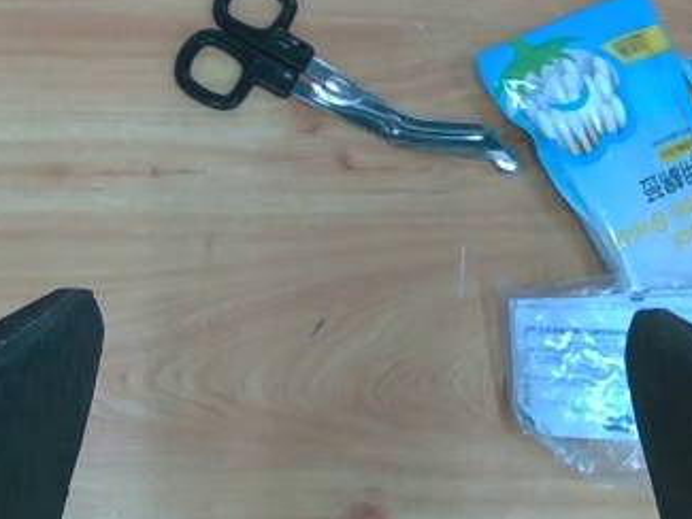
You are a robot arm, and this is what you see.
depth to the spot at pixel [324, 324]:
36.8 cm
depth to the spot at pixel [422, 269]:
37.6 cm
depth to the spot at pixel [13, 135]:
36.2 cm
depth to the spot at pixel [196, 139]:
37.1 cm
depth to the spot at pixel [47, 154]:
36.3 cm
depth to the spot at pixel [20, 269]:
35.5 cm
